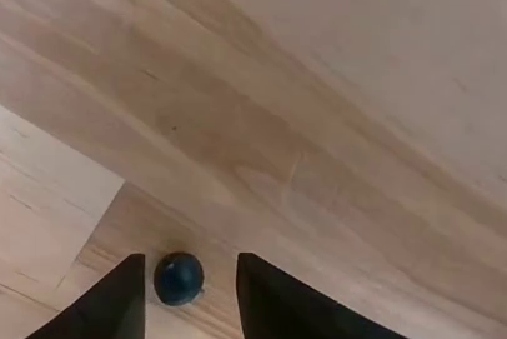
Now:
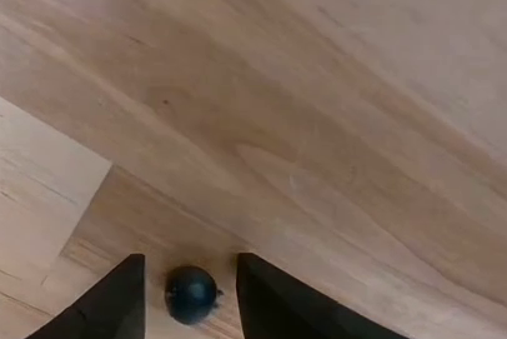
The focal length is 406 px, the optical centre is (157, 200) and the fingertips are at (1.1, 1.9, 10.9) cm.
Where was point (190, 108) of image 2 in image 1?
[196, 134]
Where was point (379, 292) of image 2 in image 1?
[359, 294]
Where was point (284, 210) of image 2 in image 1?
[275, 223]
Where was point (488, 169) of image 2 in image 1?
[456, 191]
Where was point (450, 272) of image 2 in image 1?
[423, 279]
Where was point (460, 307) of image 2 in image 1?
[432, 310]
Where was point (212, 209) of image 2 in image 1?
[212, 221]
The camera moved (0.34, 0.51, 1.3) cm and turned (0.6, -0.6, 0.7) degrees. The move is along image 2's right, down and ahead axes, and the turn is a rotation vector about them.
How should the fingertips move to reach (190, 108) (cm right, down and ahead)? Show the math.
Same point in image 1: (196, 134)
Lens distortion: small
With the camera's turn undone = (196, 134) rotated by (-0.6, 0.6, -0.7) degrees = (199, 138)
Parallax in y = 138 − 108 = 30 px
Pixels from centre = 138 − 200 = -62 px
Depth = (focal length × move down − pixels from centre × move ahead) / parallax = (406 × 0.51 − (-62) × 1.3) / 30 = (207.06 − (-80.6)) / 30 = 287.66 / 30 = 9.6 cm
Right of the camera = (x − centre x) × depth / focal length = (190 − 157) × 9.6 / 406 = 0.8 cm
Down from the camera = (y − centre y) × depth / focal length = (108 − 200) × 9.6 / 406 = -2.2 cm
Offset = (right, down, depth) − fingertips = (0.8, -2.2, 9.6) − (1.1, 1.9, 10.9) = (-0.3, -4.1, -1.3) cm
If I closed now, would that point be between the fingertips? no
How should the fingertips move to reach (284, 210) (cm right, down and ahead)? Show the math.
Same point in image 1: (275, 223)
Lens distortion: small
With the camera's turn undone = (275, 223) rotated by (-0.6, 0.6, -0.7) degrees = (280, 226)
Parallax in y = 226 − 210 = 16 px
Pixels from centre = 226 − 200 = 26 px
Depth = (focal length × move down − pixels from centre × move ahead) / parallax = (406 × 0.51 − 26 × 1.3) / 16 = (207.06 − 33.8) / 16 = 173.26 / 16 = 10.8 cm
Right of the camera = (x − centre x) × depth / focal length = (284 − 157) × 10.8 / 406 = 3.4 cm
Down from the camera = (y − centre y) × depth / focal length = (210 − 200) × 10.8 / 406 = 0.3 cm
Offset = (right, down, depth) − fingertips = (3.4, 0.3, 10.8) − (1.1, 1.9, 10.9) = (2.3, -1.6, -0.1) cm
If I closed now, would that point be between the fingertips? maybe
